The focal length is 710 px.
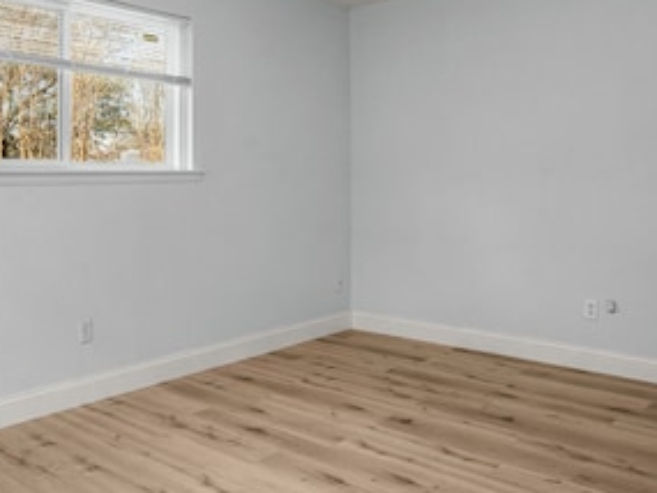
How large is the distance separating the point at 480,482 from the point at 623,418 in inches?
47.7

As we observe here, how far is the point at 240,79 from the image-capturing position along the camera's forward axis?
4.55 m

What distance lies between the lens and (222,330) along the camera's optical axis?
455 centimetres

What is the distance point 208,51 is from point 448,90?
69.8 inches

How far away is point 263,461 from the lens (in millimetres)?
3072

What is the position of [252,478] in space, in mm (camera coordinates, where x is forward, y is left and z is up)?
(2902, 318, -912)

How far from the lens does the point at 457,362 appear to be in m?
4.76

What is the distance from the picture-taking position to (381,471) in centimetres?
303

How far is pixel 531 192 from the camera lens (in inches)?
190

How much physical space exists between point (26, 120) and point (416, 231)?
9.60 feet

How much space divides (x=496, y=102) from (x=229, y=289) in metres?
2.19

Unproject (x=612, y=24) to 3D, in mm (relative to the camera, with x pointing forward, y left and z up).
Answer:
(4434, -1688, 1357)

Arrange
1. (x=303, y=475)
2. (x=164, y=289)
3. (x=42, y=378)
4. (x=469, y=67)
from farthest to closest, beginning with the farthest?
(x=469, y=67) > (x=164, y=289) > (x=42, y=378) > (x=303, y=475)

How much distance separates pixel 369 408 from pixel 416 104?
7.85 ft

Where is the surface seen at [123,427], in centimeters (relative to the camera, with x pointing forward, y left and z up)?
(339, 99, -86)

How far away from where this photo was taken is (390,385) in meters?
4.21

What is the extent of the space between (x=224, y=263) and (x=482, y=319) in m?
1.82

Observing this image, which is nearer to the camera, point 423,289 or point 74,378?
point 74,378

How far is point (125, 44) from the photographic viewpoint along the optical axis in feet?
12.7

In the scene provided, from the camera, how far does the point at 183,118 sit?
4238 millimetres

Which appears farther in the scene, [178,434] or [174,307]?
[174,307]

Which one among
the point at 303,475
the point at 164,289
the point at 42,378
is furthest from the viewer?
the point at 164,289

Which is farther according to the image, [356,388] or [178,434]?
[356,388]
